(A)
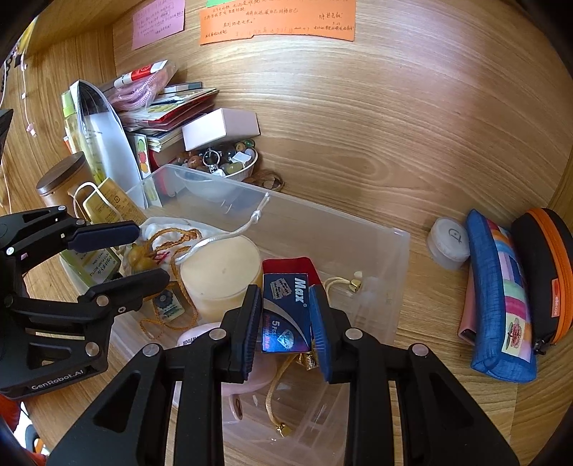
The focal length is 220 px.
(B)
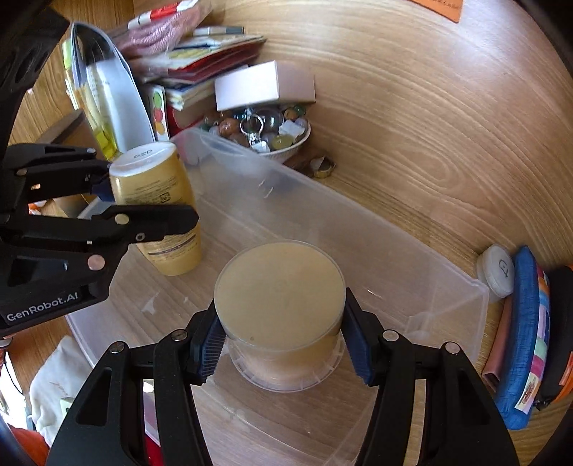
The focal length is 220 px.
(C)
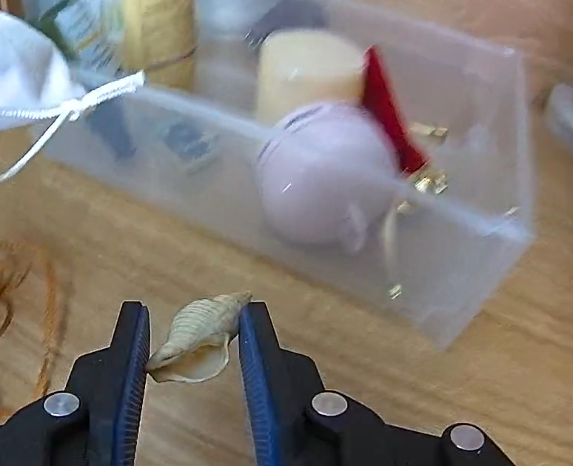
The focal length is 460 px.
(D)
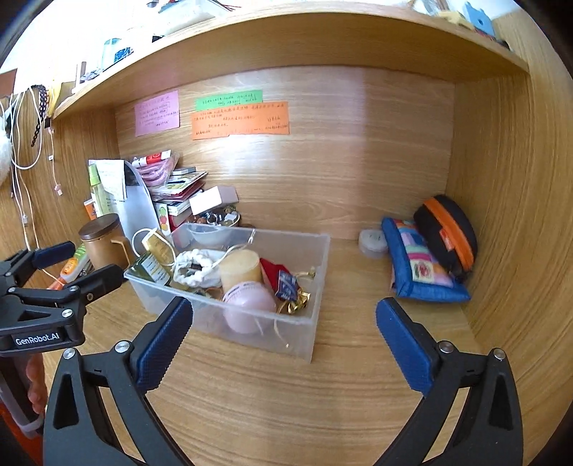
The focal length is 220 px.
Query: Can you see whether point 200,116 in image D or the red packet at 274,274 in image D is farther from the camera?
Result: Point 200,116 in image D is further away.
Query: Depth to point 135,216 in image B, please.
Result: Depth: 8.6 cm.
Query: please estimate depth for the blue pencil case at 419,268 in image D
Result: Roughly 26.0 cm.
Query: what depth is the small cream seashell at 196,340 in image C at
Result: Roughly 11.0 cm.
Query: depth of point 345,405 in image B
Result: Depth: 12.2 cm.
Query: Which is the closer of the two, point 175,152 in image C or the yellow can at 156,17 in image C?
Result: Point 175,152 in image C is nearer the lens.
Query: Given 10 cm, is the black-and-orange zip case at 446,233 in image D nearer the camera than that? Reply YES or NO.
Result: NO.
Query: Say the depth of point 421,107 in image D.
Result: I'd say 28.7 cm.
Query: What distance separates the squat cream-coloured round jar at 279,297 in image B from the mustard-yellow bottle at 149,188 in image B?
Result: roughly 7.7 cm
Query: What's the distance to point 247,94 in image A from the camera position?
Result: The camera is 24.5 cm from point 247,94 in image A.
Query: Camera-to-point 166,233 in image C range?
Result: Estimated at 21.8 cm.
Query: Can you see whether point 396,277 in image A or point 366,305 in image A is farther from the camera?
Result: Point 366,305 in image A.
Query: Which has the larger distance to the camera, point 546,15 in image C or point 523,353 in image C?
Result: I think point 546,15 in image C.
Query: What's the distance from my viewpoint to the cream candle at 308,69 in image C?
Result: Maybe 20.3 cm.
